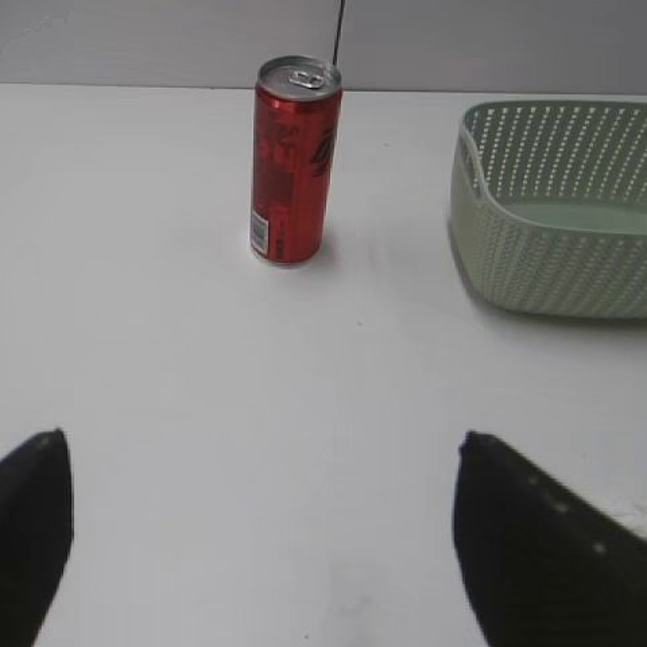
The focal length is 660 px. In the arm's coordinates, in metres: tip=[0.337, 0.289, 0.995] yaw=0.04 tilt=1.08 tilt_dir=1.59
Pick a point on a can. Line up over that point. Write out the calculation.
Can: pixel (294, 161)
Where the gripper would land: below the image
Offset right in the image ~ 0.029 m
Offset up in the image ~ 0.310 m
Image right, in the arm's axes = (cos(yaw), sin(yaw)) = (cos(0.04), sin(0.04)) = (0.999, 0.040)
Image up, in the arm's axes = (-sin(yaw), cos(yaw)) = (-0.040, 0.999)
Move = offset right * image right + offset up * image up = 0.029 * (0.999, 0.040) + 0.310 * (-0.040, 0.999) = (0.017, 0.311) m
Goal = tip + move = (0.337, 0.289) + (0.017, 0.311) = (0.354, 0.600) m
Length of the move = sqrt(0.017**2 + 0.311**2) = 0.311 m
Lined up before moving (within 0.02 m)? 0.311 >= 0.02, so no
